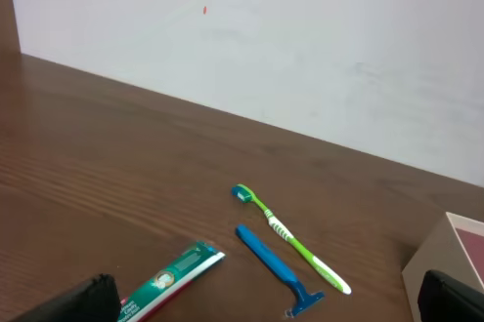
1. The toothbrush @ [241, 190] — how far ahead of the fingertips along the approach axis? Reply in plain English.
Measured along the approach axis, the fingertips are short of the toothbrush @ [241, 190] by 281 mm.
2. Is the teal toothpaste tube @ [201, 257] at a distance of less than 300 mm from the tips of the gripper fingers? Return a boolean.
true
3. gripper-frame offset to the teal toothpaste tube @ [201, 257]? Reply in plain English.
Using the gripper's own axes, the move from the fingertips to the teal toothpaste tube @ [201, 257] is 56 mm left, 126 mm down and 162 mm forward.
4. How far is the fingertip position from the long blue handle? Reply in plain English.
From the fingertips, the distance to the long blue handle comes to 213 mm.
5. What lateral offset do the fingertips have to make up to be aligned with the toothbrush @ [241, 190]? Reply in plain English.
To line the gripper up with the toothbrush @ [241, 190], it needs to move 26 mm left.
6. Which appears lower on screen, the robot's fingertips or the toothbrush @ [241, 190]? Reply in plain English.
In the picture, the robot's fingertips appear lower than the toothbrush @ [241, 190].
